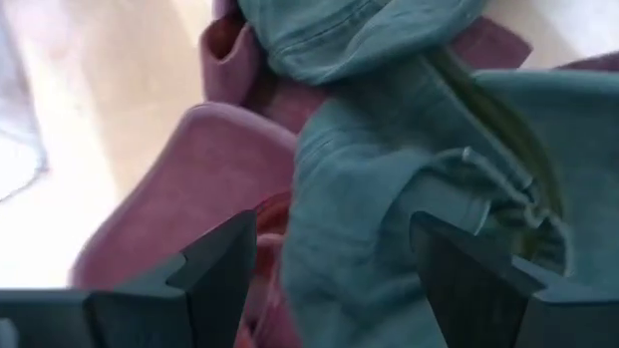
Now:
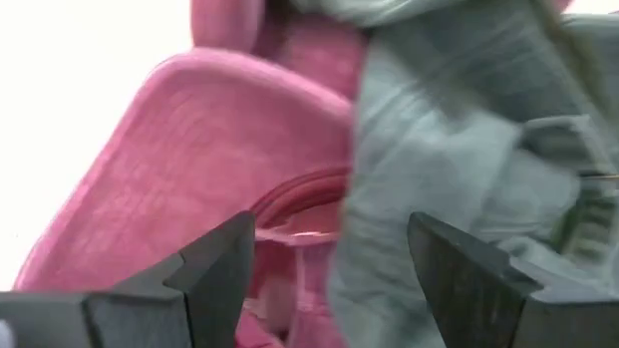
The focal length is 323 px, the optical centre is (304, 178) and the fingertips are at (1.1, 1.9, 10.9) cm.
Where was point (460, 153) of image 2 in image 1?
[361, 174]
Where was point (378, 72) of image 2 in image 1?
[322, 116]
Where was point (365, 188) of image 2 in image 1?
[298, 201]
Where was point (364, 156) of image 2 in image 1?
[297, 176]
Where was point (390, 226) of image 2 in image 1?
[316, 231]
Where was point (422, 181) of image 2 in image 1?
[334, 196]
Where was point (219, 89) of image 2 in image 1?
[220, 130]
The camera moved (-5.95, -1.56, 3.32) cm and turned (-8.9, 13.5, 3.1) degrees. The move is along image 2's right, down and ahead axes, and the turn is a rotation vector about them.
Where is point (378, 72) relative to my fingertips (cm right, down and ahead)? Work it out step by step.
Same point in image 1: (322, 116)
Lens distortion: small
With the camera's turn undone = (322, 116) rotated by (8.9, -13.5, -3.1) degrees = (239, 61)
Shift in x = 239 - 378 = -139 px
Pixels from centre = 239 - 304 = -65 px
Depth = (focal length * move right - pixels from centre * move ahead) / shift = (323 * (-5.95) - (-65) * 3.32) / (-139) = (-1921.85 - (-215.8)) / (-139) = -1706.05 / (-139) = 12.3 cm
Right of the camera = (x - centre x) * depth / focal length = (378 - 304) * 12.3 / 323 = 2.8 cm
Down from the camera = (y - centre y) * depth / focal length = (72 - 178) * 12.3 / 323 = -4.0 cm
From the fingertips = (right, down, depth) - fingertips = (2.8, -4.0, 12.3) - (1.1, 1.9, 10.9) = (1.7, -5.9, 1.4) cm
Would the fingertips close on that exact spot? no
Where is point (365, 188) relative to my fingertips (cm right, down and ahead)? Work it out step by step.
Same point in image 1: (298, 201)
Lens distortion: small
With the camera's turn undone = (298, 201) rotated by (8.9, -13.5, -3.1) degrees = (220, 153)
Shift in x = 220 - 365 = -145 px
Pixels from centre = 220 - 304 = -84 px
Depth = (focal length * move right - pixels from centre * move ahead) / shift = (323 * (-5.95) - (-84) * 3.32) / (-145) = (-1921.85 - (-278.88)) / (-145) = -1642.97 / (-145) = 11.3 cm
Right of the camera = (x - centre x) * depth / focal length = (365 - 304) * 11.3 / 323 = 2.1 cm
Down from the camera = (y - centre y) * depth / focal length = (188 - 178) * 11.3 / 323 = 0.3 cm
From the fingertips = (right, down, depth) - fingertips = (2.1, 0.3, 11.3) - (1.1, 1.9, 10.9) = (1.0, -1.6, 0.4) cm
Would the fingertips close on that exact spot? maybe
